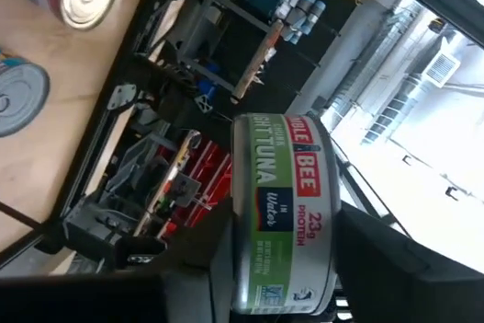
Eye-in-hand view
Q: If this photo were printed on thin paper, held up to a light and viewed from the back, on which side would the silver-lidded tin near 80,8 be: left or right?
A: right
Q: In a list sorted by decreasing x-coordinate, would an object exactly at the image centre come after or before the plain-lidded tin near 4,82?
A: before
